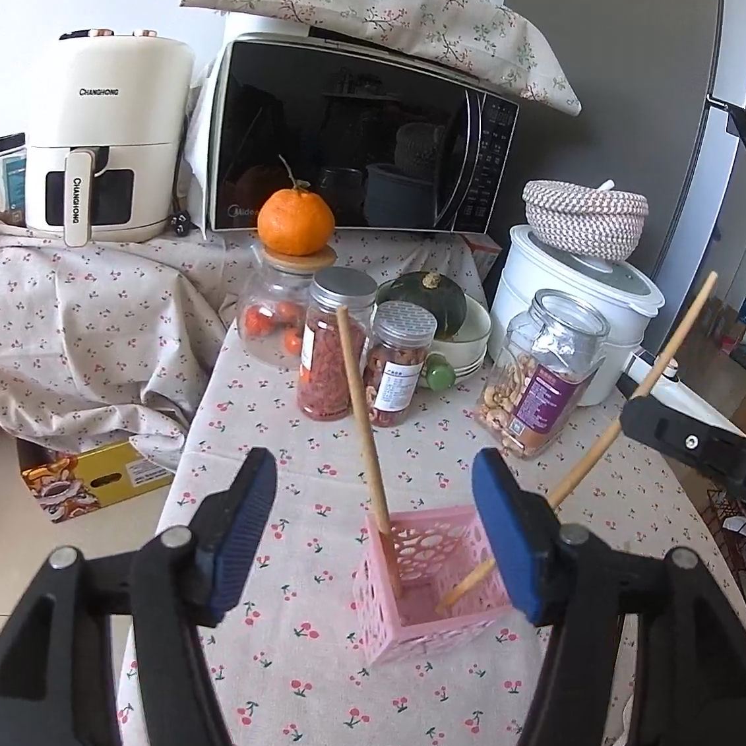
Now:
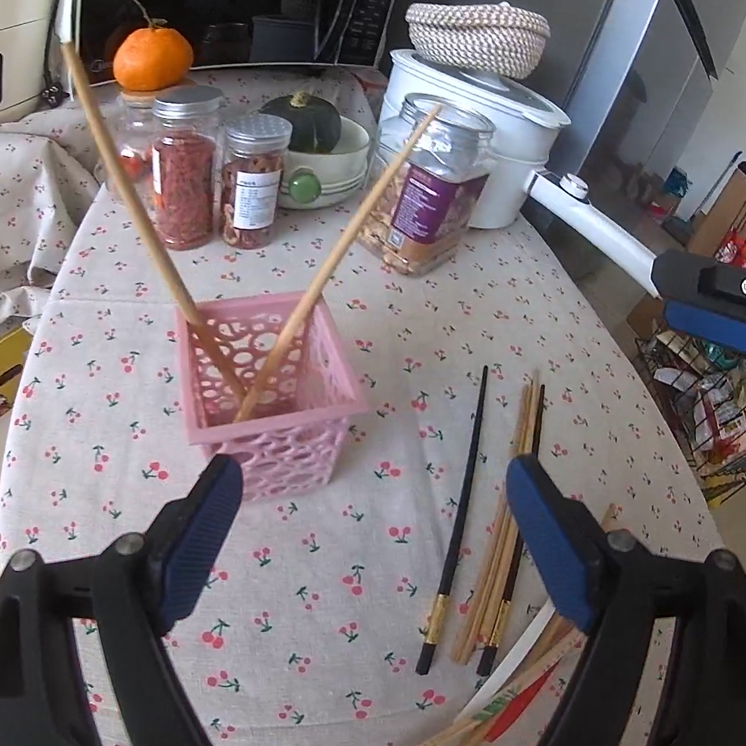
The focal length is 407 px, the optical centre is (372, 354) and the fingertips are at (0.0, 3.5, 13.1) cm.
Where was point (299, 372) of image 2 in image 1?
[446, 559]
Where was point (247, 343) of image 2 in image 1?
[416, 542]
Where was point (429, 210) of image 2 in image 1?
[550, 406]
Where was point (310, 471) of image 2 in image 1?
[453, 642]
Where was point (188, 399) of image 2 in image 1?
[390, 599]
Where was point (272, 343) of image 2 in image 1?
[435, 541]
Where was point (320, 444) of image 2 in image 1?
[475, 627]
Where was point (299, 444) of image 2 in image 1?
[461, 629]
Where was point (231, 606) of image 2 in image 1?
[369, 742]
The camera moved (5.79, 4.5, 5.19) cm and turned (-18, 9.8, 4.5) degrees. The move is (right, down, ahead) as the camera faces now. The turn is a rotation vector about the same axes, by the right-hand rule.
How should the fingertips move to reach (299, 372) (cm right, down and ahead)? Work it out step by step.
Same point in image 1: (446, 559)
Lens distortion: too large to triangulate
Depth by eye ≈ 24.4 cm
Right of the camera = (x - centre x) · depth / focal length = (299 - 372) · 24.4 / 407 = -4.4 cm
Down from the camera = (y - centre y) · depth / focal length = (372 - 354) · 24.4 / 407 = 1.1 cm
Offset = (right, down, depth) - fingertips = (-4.4, 1.1, 24.4) - (0.0, 3.5, 13.1) = (-4.4, -2.4, 11.3) cm
Between the fingers? no
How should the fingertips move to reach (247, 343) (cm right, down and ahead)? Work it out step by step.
Same point in image 1: (416, 542)
Lens distortion: too large to triangulate
Depth by eye ≈ 21.3 cm
Right of the camera ≈ -6.8 cm
Down from the camera ≈ -0.6 cm
Offset = (right, down, depth) - fingertips = (-6.8, -0.6, 21.3) - (0.0, 3.5, 13.1) = (-6.8, -4.1, 8.2) cm
Between the fingers? no
